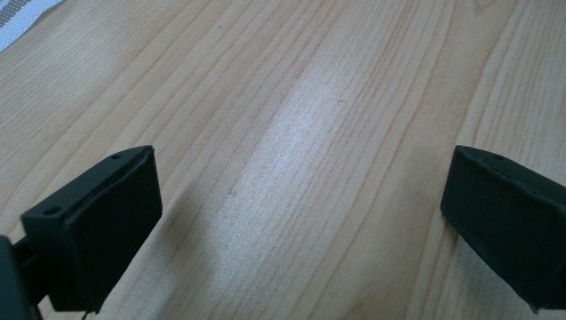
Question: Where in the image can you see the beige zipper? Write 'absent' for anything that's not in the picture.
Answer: absent

Question: Give the pixel coordinates of a desk. Write 'absent' for anything that's not in the picture.
Answer: 321,100

Question: Is the surface at 438,151 nearer the camera than the surface at 86,36, or is it the reverse?
Answer: The surface at 438,151

Question: Is the gap between the camera and the surface at 314,192 smaller than 5 centimeters? (yes/no)
Answer: No

